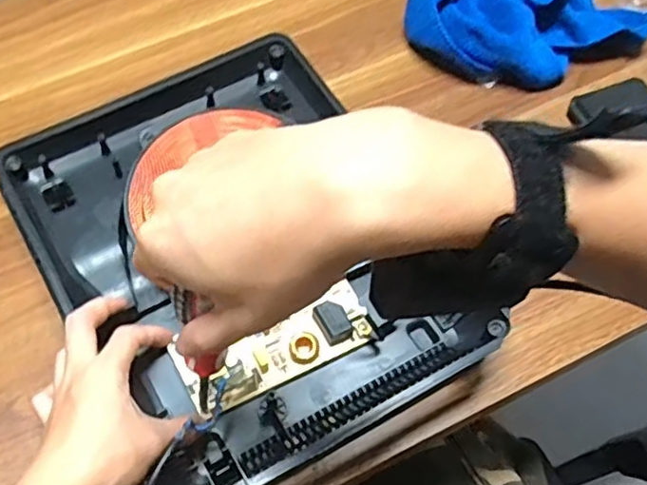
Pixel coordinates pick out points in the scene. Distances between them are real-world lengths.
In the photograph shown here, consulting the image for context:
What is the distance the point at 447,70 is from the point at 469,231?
45.1 cm

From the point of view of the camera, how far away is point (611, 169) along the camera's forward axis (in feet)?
0.834

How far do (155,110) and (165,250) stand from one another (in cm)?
34.2

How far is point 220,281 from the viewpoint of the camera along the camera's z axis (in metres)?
0.259

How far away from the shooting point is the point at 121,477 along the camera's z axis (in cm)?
35.1

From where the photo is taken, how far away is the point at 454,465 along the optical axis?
2.047 feet

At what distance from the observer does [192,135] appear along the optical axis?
0.516 m

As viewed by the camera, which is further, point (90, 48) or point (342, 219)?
point (90, 48)

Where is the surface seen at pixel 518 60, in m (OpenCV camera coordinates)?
(0.176, -0.160, 0.641)

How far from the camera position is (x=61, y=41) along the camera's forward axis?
0.668m

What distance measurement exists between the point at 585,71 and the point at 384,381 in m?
0.397

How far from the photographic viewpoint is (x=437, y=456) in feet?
2.071

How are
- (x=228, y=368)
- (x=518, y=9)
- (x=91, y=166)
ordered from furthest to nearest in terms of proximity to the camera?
(x=518, y=9) → (x=91, y=166) → (x=228, y=368)

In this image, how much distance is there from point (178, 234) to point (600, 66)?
1.818 ft

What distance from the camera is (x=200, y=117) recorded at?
524 mm

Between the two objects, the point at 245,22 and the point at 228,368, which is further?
the point at 245,22

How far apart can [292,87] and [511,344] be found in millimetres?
292

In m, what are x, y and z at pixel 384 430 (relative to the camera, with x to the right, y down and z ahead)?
(0.044, 0.140, 0.462)

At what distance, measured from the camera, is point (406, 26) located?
679 mm

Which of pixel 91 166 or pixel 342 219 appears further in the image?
pixel 91 166

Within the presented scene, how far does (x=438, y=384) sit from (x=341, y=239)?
264mm

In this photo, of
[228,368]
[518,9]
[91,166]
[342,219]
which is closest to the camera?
[342,219]

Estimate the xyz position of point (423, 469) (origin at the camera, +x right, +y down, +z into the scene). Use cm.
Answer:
(10.1, 23.2, 63.4)
